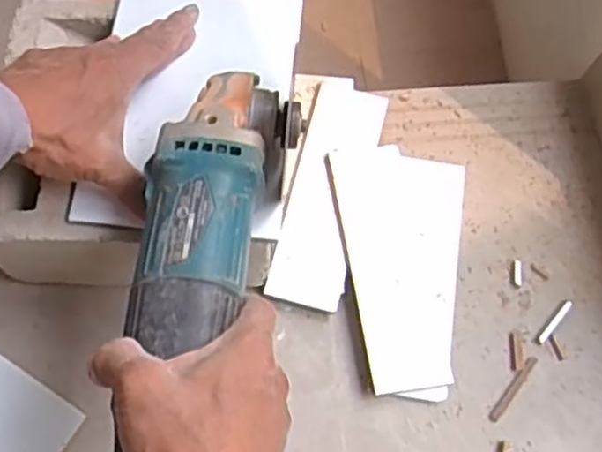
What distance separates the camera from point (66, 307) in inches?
20.80

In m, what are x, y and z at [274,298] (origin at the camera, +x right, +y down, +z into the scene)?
(-0.020, 0.056, 0.531)

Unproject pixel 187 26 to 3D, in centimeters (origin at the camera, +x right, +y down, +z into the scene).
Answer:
(-7.8, -13.7, 47.3)

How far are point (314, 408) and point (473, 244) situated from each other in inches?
7.23

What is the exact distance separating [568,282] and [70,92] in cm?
39.6

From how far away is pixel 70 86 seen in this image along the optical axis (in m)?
0.41

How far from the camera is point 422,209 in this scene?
0.57 metres

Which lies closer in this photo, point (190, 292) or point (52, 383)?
point (190, 292)

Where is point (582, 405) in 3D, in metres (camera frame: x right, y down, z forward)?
(0.207, 0.132, 0.514)

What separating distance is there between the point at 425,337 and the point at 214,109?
240 mm

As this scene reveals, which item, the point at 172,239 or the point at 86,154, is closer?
the point at 172,239

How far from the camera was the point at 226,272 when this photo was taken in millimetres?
367

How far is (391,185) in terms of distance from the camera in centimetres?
57.0

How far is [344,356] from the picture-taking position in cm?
52.4

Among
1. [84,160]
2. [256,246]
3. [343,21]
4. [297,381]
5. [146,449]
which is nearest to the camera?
[146,449]

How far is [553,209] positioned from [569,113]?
0.10 metres

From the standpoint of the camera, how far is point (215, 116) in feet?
1.31

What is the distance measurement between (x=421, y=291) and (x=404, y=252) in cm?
3.4

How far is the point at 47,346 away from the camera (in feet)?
1.70

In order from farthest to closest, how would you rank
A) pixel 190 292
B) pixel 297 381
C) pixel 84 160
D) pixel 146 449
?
pixel 297 381
pixel 84 160
pixel 190 292
pixel 146 449

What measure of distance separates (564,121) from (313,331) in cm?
29.2

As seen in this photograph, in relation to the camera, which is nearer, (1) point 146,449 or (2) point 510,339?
(1) point 146,449

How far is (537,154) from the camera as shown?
1.960ft
